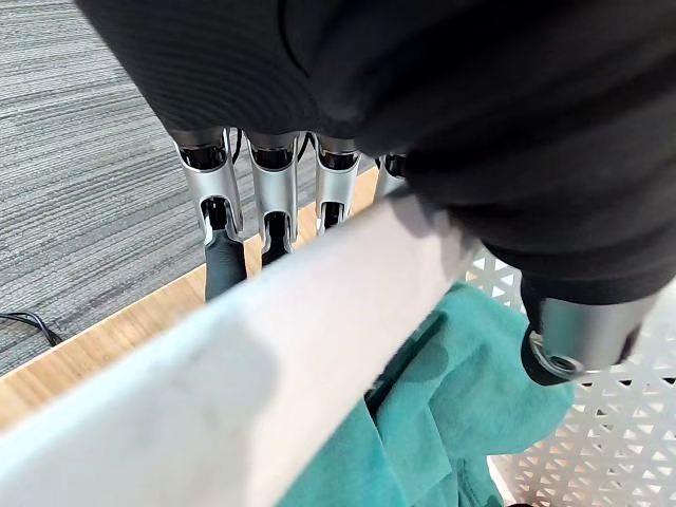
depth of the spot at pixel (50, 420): 0.030 metres.
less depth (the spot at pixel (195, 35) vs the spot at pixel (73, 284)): The spot at pixel (195, 35).
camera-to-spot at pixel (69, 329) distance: 0.512 metres.
